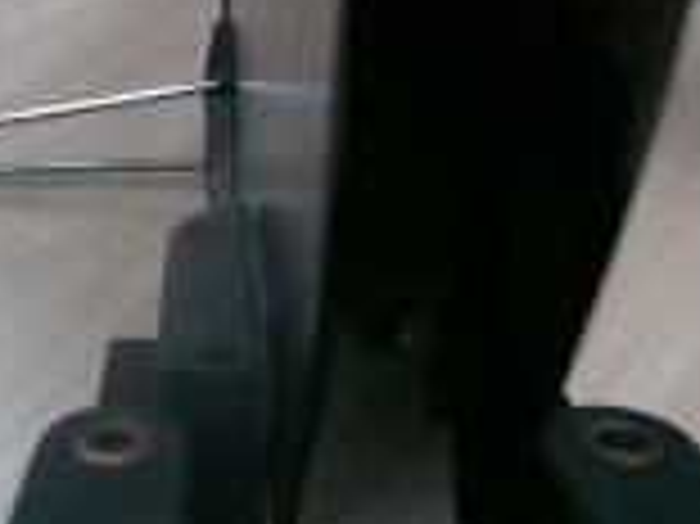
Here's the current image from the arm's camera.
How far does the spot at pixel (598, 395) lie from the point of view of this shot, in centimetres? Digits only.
21.2
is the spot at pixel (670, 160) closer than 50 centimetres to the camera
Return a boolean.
True
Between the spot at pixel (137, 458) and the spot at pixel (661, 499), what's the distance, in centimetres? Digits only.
3.6
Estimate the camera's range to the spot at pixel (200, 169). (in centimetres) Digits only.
20.7
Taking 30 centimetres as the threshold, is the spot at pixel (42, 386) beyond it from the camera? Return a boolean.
False
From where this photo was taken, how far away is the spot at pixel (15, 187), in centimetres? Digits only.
19.1
